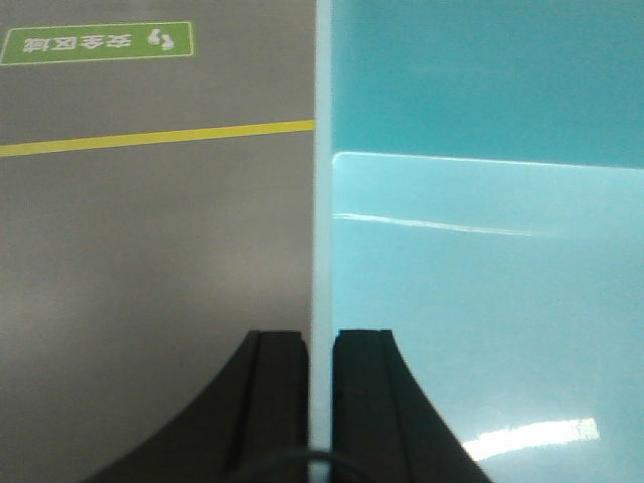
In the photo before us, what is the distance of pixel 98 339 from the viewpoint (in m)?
1.251

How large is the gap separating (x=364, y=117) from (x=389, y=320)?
113 millimetres

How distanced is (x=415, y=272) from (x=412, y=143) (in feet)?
0.298

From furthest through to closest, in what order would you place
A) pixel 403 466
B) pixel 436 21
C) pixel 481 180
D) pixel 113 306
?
pixel 113 306 → pixel 481 180 → pixel 436 21 → pixel 403 466

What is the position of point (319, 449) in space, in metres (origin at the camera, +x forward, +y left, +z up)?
(0.084, -0.002, -0.039)

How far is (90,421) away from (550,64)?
1192 mm

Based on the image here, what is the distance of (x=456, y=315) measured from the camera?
0.231m

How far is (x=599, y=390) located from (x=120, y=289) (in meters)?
1.317

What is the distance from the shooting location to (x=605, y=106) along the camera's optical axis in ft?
0.854

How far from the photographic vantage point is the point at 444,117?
0.911 feet

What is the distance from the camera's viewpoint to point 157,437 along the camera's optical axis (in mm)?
78

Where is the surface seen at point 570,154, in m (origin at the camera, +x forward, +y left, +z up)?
(0.318, -0.165, 0.041)

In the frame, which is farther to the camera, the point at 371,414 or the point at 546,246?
the point at 546,246

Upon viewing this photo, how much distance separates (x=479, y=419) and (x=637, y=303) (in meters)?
0.095

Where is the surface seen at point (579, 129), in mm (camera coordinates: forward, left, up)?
(287, -154, 52)

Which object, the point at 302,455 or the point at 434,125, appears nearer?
the point at 302,455

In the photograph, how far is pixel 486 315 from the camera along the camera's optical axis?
23.0 cm

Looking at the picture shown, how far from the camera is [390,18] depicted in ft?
0.687

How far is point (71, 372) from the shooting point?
118.7cm

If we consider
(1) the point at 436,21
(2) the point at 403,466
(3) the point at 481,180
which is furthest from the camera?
(3) the point at 481,180

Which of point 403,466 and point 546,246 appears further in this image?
point 546,246

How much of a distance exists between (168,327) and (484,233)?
1133 millimetres

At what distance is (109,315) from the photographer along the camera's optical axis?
1.301m
